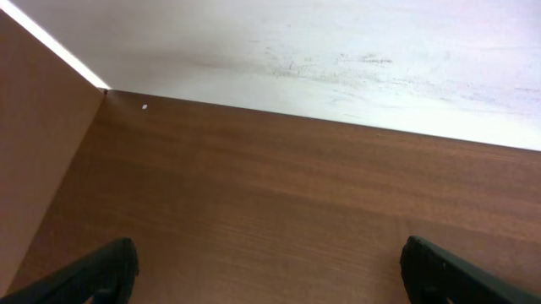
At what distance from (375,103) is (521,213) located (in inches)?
10.95

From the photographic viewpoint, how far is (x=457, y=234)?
415 mm

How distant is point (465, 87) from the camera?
0.350 meters

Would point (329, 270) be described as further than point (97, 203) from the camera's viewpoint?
No

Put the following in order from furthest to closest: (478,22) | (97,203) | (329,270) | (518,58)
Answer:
1. (97,203)
2. (329,270)
3. (518,58)
4. (478,22)

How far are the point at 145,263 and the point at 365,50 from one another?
461 millimetres

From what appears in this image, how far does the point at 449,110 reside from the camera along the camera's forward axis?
0.403 meters

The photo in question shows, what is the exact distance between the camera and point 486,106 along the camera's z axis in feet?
1.234

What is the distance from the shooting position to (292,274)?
421 millimetres

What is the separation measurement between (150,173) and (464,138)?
22.07 inches

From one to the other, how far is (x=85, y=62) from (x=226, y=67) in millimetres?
304

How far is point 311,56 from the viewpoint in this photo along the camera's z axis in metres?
0.361

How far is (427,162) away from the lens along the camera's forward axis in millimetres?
461

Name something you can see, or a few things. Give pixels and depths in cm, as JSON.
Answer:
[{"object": "pale wall", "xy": [338, 51], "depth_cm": 34.0}]

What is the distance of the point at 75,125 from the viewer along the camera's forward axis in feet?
1.783

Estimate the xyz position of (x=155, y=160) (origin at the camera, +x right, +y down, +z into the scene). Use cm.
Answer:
(-21.8, 1.5, 51.9)

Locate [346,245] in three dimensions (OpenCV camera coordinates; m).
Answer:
(0.117, 0.145, 0.428)

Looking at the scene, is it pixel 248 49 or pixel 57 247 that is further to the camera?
pixel 57 247
